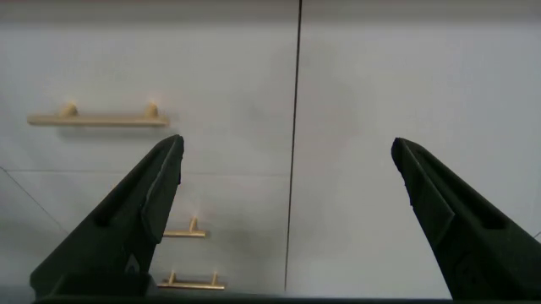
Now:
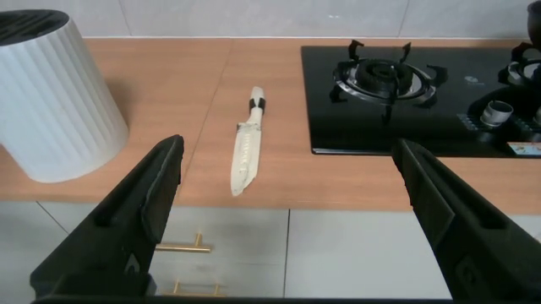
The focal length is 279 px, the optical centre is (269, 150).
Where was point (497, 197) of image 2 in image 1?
out of view
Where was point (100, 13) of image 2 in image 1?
out of view
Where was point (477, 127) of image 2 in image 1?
out of view
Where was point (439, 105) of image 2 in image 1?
out of view
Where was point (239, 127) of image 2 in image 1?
out of view
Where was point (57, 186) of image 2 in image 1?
out of view
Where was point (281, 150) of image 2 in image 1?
out of view
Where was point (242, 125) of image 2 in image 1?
out of view
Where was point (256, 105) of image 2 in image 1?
out of view
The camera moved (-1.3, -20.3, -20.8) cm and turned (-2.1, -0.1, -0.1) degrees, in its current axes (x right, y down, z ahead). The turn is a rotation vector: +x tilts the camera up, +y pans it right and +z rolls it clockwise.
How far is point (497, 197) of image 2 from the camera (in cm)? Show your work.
In image 1: out of view, so can't triangulate
Depth ≈ 38.4 cm
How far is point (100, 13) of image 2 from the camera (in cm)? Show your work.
In image 1: out of view, so can't triangulate
Depth ≈ 77.9 cm
